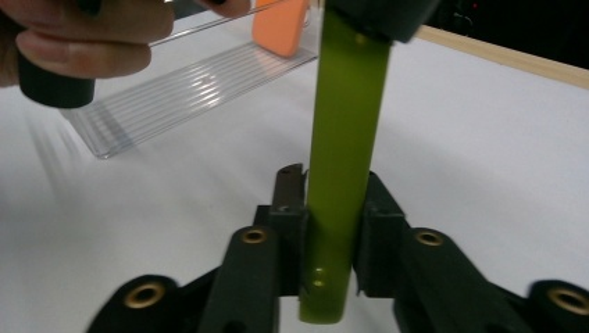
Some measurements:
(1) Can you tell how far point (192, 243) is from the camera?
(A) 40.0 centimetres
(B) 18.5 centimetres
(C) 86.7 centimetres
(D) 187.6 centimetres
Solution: B
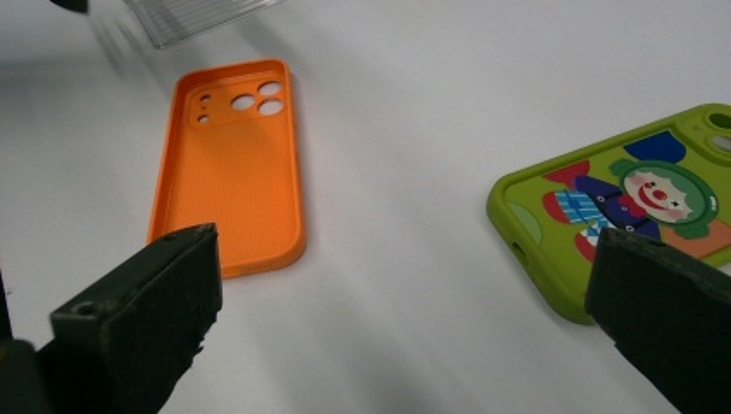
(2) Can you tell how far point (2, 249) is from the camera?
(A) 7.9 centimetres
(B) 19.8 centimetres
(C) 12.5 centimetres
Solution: B
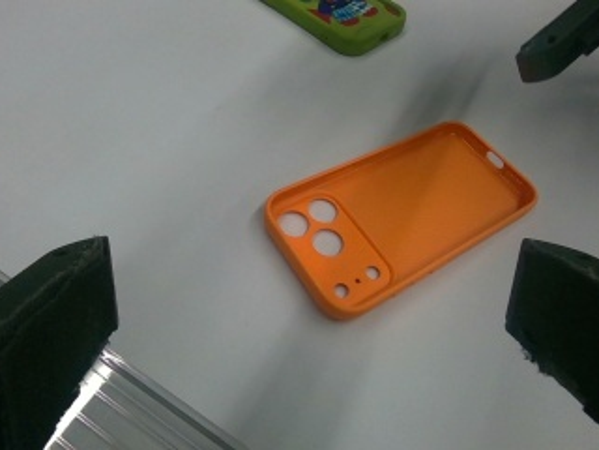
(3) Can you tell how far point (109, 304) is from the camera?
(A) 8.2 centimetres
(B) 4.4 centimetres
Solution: A
